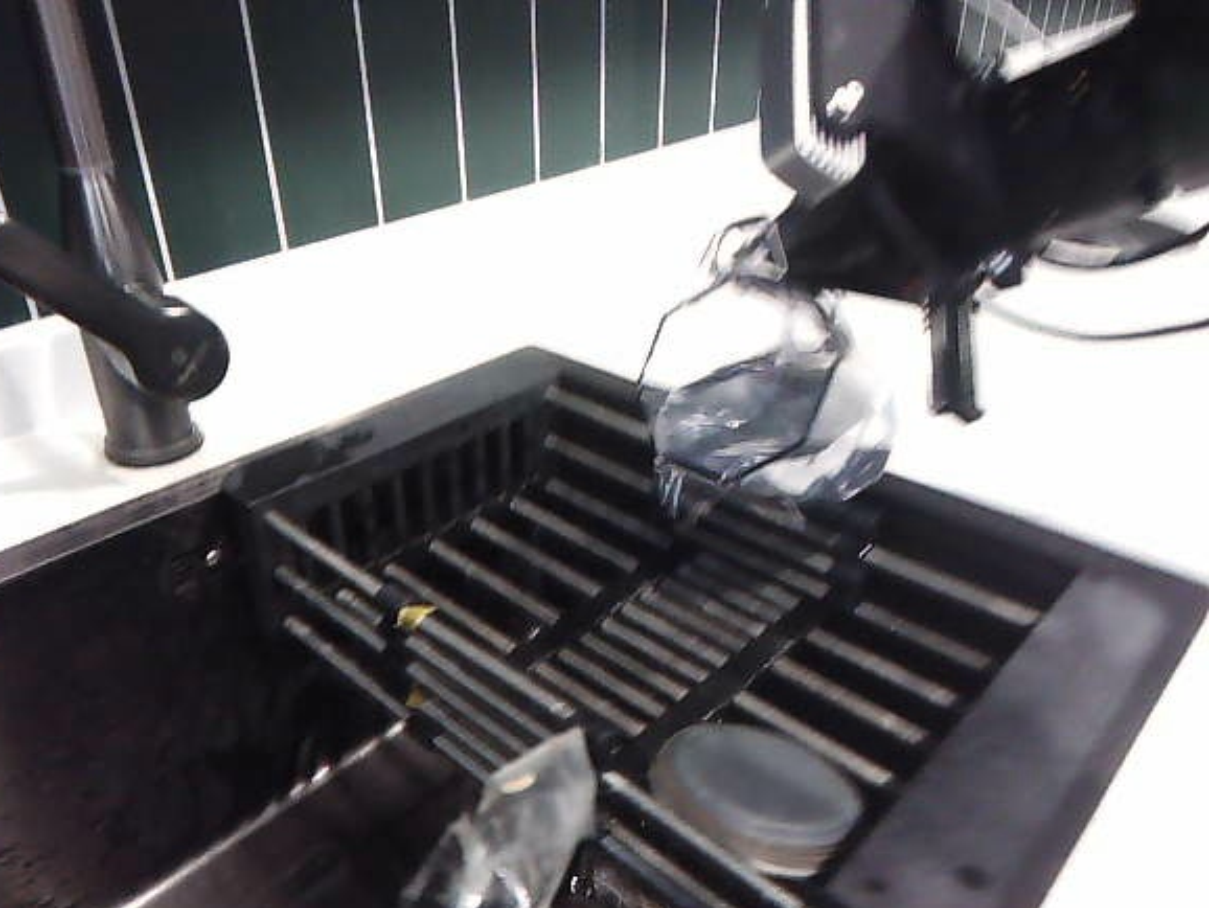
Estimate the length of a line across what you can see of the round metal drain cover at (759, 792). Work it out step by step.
Actual span ≈ 7.3 cm
Edge pixels: (676, 734), (835, 846)
Span in pixels = √((835 − 676)² + (846 − 734)²) = 194 px
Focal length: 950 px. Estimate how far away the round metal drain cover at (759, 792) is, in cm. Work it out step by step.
Distance = focal length × actual span ÷ span in pixels = 950 × 7.3 ÷ 194 = 35.7 cm
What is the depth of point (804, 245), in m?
0.361
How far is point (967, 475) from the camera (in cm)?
47.2
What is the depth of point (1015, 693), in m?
0.333
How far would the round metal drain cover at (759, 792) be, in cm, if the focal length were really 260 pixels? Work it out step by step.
Distance = focal length × actual span ÷ span in pixels = 260 × 7.3 ÷ 194 = 9.8 cm
